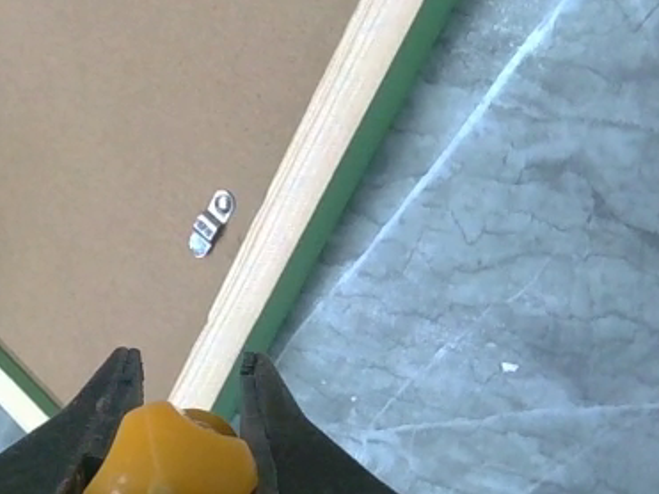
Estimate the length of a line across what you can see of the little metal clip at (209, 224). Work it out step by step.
Real size: about 2.3 cm
Edge pixels: (192, 252), (230, 191)
Size in pixels = sqrt((230 - 192)^2 + (252 - 191)^2) = 72 px
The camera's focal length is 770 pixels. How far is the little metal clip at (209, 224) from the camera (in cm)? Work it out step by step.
Distance = focal length * real size / size in pixels = 770 * 2.3 / 72 = 24.6 cm
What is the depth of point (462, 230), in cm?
20.1
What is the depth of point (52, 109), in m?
0.27
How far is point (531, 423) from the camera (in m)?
0.20
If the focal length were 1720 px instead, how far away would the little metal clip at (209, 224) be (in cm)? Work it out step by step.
Distance = focal length * real size / size in pixels = 1720 * 2.3 / 72 = 54.9 cm
